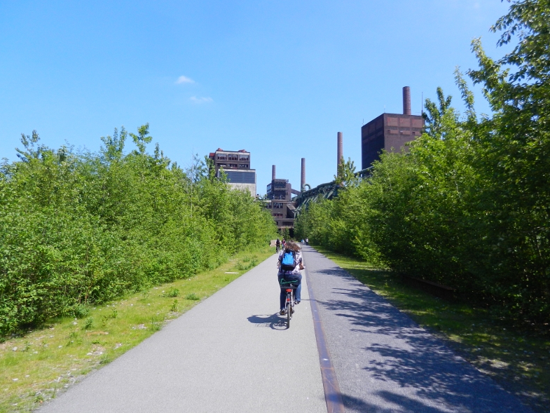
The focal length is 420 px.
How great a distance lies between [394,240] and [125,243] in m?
10.6

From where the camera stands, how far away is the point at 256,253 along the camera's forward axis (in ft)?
137

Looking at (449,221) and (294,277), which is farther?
(449,221)

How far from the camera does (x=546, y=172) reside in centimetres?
675

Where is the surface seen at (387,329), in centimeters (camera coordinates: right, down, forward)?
(216, 238, 804)

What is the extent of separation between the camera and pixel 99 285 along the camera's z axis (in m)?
10.7

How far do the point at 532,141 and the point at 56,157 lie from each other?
17.5m

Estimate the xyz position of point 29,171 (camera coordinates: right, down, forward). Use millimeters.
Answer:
(-8144, -1163, 13867)

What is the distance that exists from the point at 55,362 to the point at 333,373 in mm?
3854

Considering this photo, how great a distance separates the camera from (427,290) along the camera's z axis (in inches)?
599

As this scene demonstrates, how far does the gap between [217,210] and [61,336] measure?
76.4 ft

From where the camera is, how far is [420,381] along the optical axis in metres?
5.09

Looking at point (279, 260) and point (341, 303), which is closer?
point (279, 260)

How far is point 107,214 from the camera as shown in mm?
14915

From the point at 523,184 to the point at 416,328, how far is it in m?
3.33

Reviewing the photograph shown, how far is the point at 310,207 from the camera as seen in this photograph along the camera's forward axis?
74.4 meters

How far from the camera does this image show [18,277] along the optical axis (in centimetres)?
740

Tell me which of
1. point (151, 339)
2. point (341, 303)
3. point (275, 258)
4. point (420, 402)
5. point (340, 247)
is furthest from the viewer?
point (340, 247)

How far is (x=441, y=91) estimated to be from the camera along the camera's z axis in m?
26.6

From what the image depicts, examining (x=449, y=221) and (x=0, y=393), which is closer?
(x=0, y=393)

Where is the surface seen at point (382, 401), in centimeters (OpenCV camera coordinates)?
(115, 207, 444)

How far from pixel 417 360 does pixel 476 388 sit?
3.84 feet

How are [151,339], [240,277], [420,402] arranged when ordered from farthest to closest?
[240,277] → [151,339] → [420,402]
